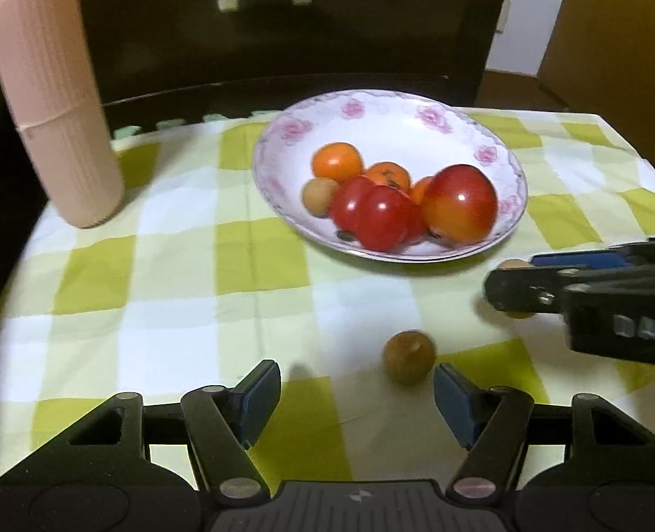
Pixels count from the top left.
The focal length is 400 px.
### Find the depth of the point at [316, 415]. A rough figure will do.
18 cm

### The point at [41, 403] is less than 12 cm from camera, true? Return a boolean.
false

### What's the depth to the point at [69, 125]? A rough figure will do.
19 cm

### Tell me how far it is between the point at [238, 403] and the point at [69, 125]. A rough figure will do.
20 cm

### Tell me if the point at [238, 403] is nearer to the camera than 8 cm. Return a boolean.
false

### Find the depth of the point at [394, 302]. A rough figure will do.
22 cm

